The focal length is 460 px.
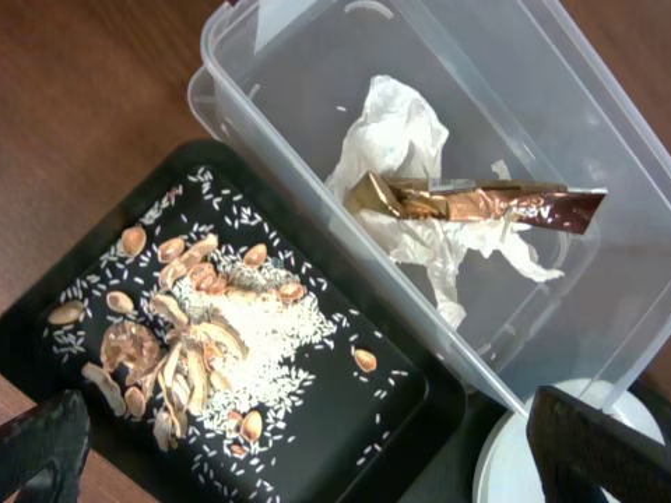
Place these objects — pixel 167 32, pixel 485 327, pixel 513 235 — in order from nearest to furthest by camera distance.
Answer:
pixel 167 32 → pixel 513 235 → pixel 485 327

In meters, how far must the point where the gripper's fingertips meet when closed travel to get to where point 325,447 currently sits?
0.271

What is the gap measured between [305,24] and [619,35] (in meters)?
0.297

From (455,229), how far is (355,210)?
7.8cm

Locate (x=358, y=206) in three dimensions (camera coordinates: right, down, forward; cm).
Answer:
(1.5, -3.1, 31.7)

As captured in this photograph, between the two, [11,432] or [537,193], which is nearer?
[11,432]

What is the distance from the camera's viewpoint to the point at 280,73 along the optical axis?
330 millimetres

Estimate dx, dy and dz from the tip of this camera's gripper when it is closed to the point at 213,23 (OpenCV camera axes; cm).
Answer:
(-5.4, -14.6, 12.4)

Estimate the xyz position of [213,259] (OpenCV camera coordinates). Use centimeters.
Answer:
(-8.6, 0.5, 31.5)

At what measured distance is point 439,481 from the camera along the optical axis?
1.206 ft

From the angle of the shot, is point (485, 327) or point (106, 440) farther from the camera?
point (485, 327)

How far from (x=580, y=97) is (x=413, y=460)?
27.9 cm

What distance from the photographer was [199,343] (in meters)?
0.308

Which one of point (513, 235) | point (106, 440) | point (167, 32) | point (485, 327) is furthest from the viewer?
point (485, 327)

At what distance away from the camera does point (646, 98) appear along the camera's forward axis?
0.432 m

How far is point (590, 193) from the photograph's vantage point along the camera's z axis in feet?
0.960

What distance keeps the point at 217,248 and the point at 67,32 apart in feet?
0.575

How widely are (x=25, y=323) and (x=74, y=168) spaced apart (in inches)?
4.15

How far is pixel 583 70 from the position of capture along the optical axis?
0.954ft

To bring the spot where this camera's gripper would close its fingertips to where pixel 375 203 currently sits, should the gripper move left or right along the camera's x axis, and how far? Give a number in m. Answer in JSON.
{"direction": "right", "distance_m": 0.032}

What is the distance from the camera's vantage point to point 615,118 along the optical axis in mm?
299

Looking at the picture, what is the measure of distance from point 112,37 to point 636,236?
40.8 centimetres

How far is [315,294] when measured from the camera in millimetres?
338

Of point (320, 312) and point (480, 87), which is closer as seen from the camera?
point (320, 312)

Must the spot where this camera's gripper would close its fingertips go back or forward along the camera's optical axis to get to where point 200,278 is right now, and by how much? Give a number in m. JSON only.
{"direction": "forward", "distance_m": 0.216}

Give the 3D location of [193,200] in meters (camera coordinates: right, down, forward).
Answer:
(-0.100, -0.036, 0.313)

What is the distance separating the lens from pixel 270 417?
0.328 metres
